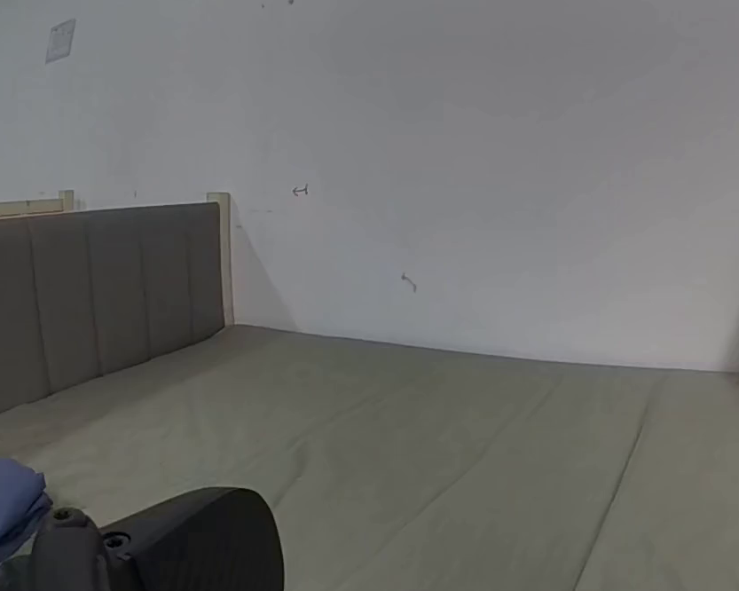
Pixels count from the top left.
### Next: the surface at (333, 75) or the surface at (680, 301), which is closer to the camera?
The surface at (680, 301)

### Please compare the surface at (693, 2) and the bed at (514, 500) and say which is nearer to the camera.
The bed at (514, 500)

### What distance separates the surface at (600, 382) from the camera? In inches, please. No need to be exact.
40 inches

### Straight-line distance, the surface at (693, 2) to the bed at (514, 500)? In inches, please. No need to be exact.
45 inches

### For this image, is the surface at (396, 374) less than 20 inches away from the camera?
No

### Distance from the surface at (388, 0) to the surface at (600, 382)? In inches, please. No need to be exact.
44 inches

